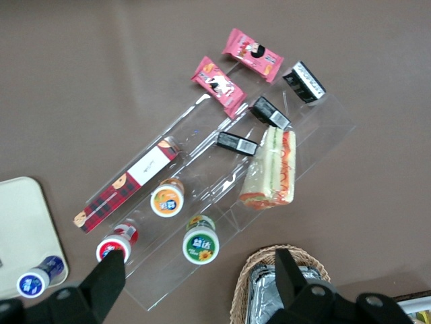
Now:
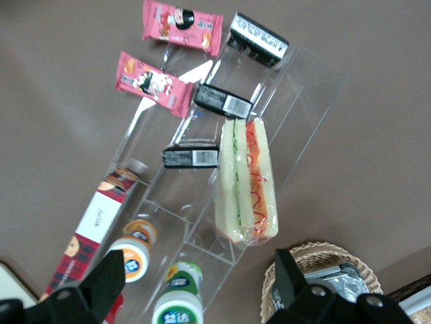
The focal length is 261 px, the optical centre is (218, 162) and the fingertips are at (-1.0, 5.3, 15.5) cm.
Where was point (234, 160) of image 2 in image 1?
[272, 150]
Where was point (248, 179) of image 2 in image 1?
[280, 165]
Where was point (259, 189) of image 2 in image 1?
[286, 172]
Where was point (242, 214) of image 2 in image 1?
[273, 182]
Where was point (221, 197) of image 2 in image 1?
[259, 170]
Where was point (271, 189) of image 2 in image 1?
[293, 175]
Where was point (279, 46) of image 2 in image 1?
[319, 91]
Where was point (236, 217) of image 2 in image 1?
[269, 182]
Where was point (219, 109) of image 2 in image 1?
[267, 117]
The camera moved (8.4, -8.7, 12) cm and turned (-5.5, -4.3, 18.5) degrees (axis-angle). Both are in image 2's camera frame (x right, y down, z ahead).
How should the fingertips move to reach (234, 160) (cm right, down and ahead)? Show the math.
Match in image 1: (272, 150)
Lens distortion: small
Without the rotation = (272, 150) rotated by (5.5, 4.3, -18.5) degrees = (282, 104)
Parallax in y = 104 − 160 = -56 px
Pixels from centre = 104 − 162 = -58 px
Depth = (focal length × move down − pixels from centre × move ahead) ÷ parallax = (261 × (-8.7) − (-58) × 12) ÷ (-56) = (-2270.7 − (-696)) ÷ (-56) = -1574.7 ÷ (-56) = 28.1 cm
Right of the camera = (x − centre x) × depth ÷ focal length = (234 − 218) × 28.1 ÷ 261 = 1.7 cm
Down from the camera = (y − centre y) × depth ÷ focal length = (160 − 162) × 28.1 ÷ 261 = -0.2 cm
Offset = (right, down, depth) − fingertips = (1.7, -0.2, 28.1) − (-1.0, 5.3, 15.5) = (2.7, -5.5, 12.6) cm
Would closing now pinch that exact spot? no
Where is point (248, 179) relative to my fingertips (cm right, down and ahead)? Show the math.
Match in image 1: (280, 165)
Lens distortion: small
Without the rotation = (280, 165) rotated by (5.5, 4.3, -18.5) degrees = (295, 116)
Parallax in y = 116 − 179 = -63 px
Pixels from centre = 116 − 162 = -46 px
Depth = (focal length × move down − pixels from centre × move ahead) ÷ parallax = (261 × (-8.7) − (-46) × 12) ÷ (-63) = (-2270.7 − (-552)) ÷ (-63) = -1718.7 ÷ (-63) = 27.3 cm
Right of the camera = (x − centre x) × depth ÷ focal length = (248 − 218) × 27.3 ÷ 261 = 3.1 cm
Down from the camera = (y − centre y) × depth ÷ focal length = (179 − 162) × 27.3 ÷ 261 = 1.8 cm
Offset = (right, down, depth) − fingertips = (3.1, 1.8, 27.3) − (-1.0, 5.3, 15.5) = (4.1, -3.5, 11.8) cm
Would closing now pinch that exact spot? no
